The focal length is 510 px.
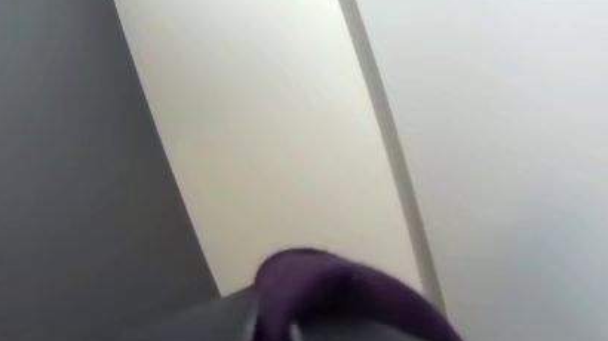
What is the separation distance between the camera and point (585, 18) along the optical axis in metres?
0.43

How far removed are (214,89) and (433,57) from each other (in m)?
0.44

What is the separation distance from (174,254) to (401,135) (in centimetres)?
60.4

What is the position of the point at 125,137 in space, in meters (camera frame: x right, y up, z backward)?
(-0.365, 0.068, -1.004)

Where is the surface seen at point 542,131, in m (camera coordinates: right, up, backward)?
(0.256, 0.041, -0.507)

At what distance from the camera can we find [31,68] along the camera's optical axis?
89.2 centimetres

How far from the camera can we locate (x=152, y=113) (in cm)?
104.5

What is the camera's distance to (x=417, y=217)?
674 millimetres

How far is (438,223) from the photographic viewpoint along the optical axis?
0.65 metres

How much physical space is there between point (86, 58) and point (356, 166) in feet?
2.02

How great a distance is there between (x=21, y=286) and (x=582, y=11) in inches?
38.57

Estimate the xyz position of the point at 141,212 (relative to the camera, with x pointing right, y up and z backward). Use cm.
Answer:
(-33.1, -8.7, -101.0)

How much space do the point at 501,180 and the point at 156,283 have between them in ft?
2.40

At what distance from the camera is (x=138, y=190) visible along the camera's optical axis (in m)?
1.01

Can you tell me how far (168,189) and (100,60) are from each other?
309 mm

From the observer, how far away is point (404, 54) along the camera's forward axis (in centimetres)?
59.8

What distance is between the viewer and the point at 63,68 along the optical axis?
933mm

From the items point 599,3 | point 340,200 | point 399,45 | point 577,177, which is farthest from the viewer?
point 340,200

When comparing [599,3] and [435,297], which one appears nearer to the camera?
[599,3]

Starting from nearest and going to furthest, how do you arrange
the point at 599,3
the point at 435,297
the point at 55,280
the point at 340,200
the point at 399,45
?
the point at 599,3 < the point at 399,45 < the point at 435,297 < the point at 340,200 < the point at 55,280

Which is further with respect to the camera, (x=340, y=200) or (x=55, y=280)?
(x=55, y=280)

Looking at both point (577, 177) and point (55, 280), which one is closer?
point (577, 177)

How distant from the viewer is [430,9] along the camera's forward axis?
54.9 cm
